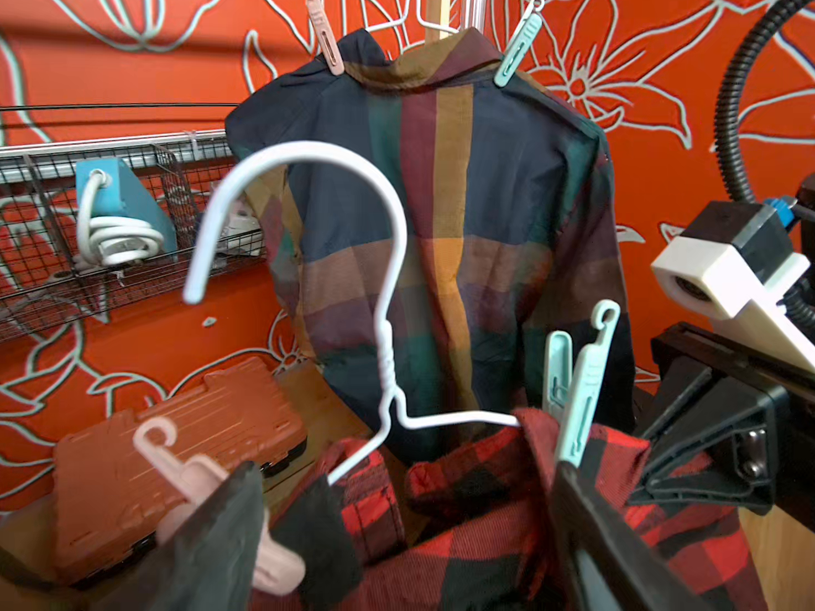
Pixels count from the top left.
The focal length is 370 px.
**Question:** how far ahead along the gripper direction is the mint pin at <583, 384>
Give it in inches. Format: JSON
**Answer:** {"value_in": 2.3}

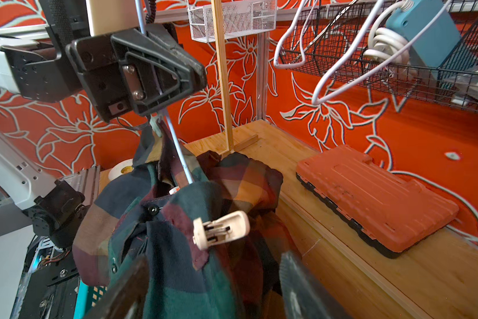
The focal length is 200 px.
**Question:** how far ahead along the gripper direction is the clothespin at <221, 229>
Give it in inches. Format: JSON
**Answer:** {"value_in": 1.0}

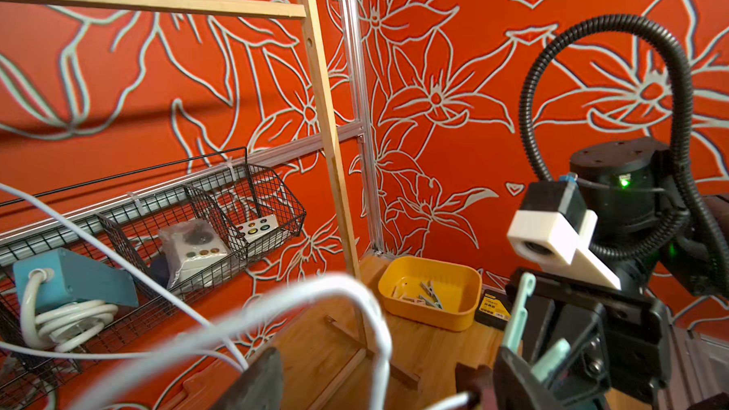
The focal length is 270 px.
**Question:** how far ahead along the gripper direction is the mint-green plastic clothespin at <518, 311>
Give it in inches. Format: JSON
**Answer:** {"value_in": 2.9}

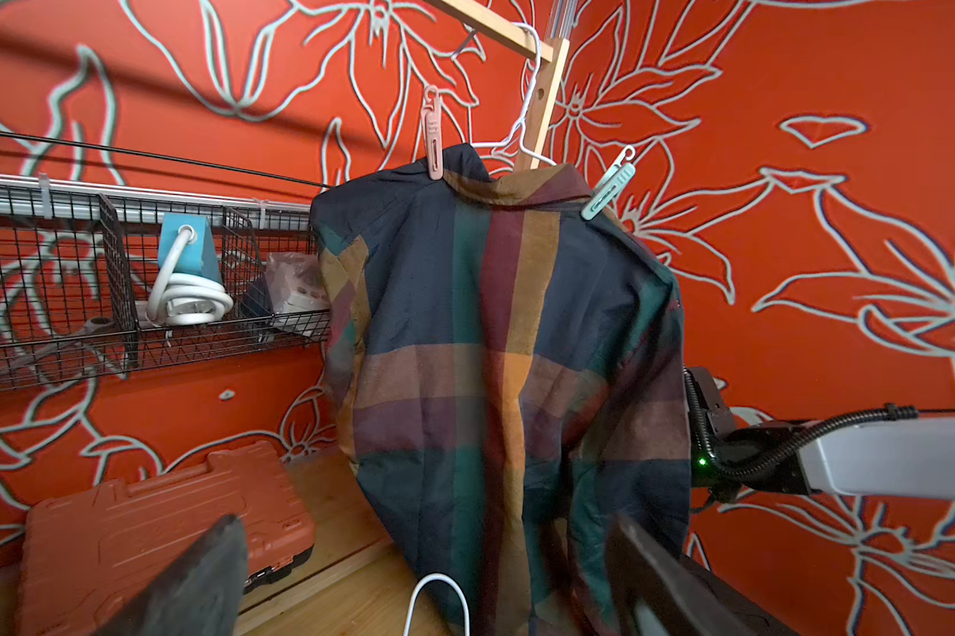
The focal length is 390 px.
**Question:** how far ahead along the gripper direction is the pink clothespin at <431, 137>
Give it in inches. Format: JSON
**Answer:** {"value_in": 12.2}

